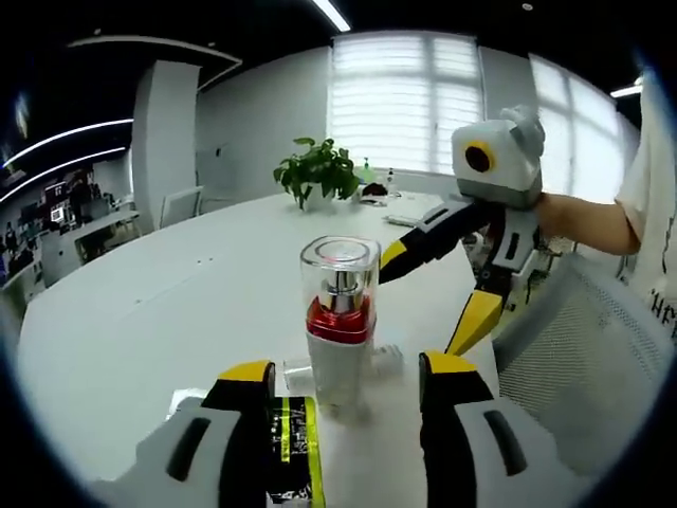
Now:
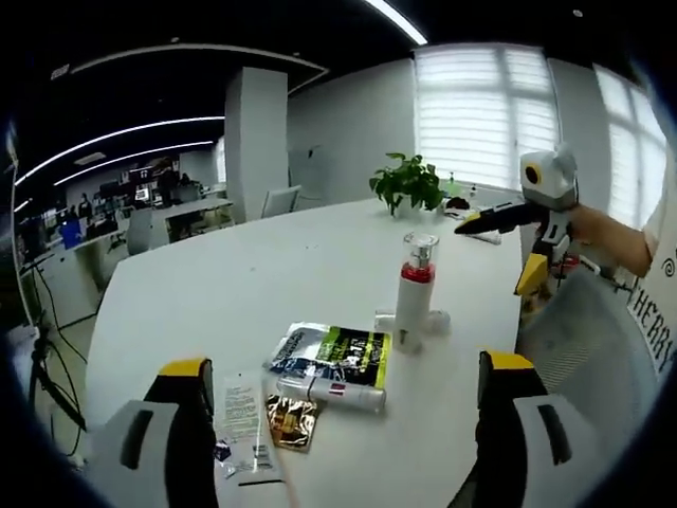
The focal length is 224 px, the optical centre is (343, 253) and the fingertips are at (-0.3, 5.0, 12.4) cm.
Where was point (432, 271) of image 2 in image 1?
[368, 318]
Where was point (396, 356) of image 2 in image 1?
[330, 431]
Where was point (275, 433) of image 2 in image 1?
out of view
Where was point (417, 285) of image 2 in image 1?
[342, 347]
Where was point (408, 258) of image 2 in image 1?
[319, 293]
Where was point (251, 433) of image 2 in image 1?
out of view
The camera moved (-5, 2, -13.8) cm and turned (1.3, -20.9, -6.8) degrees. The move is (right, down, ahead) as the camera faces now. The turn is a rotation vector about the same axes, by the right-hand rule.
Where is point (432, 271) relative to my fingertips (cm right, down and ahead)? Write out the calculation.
Match in image 1: (368, 318)
Lens distortion: small
Corrected for the turn = (368, 318) rotated by (-1.3, 20.9, 6.8) degrees = (449, 339)
Shift in y = 339 - 271 = 68 px
Pixels from centre = 339 - 253 = 86 px
Depth = (focal length · move down - pixels from centre · move ahead) / shift = (224 · 2 - 86 · (-13.8)) / 68 = (448 - (-1186.8)) / 68 = 1634.8 / 68 = 24.0 cm
Right of the camera ≈ 10.1 cm
Down from the camera ≈ 2.1 cm
From the fingertips = (right, down, depth) - fingertips = (10.1, 2.1, 24.0) - (-0.3, 5.0, 12.4) = (10.4, -2.9, 11.6) cm
Would closing now pinch that exact spot? no
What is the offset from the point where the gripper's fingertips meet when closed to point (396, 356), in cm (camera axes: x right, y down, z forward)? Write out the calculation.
Match in image 1: (330, 431)
Lens distortion: too large to triangulate
Depth by eye ≈ 28.6 cm
Right of the camera ≈ 7.4 cm
Down from the camera ≈ 14.5 cm
From the fingertips = (right, down, depth) - fingertips = (7.4, 14.5, 28.6) - (-0.3, 5.0, 12.4) = (7.7, 9.5, 16.2) cm
Would closing now pinch that exact spot? no
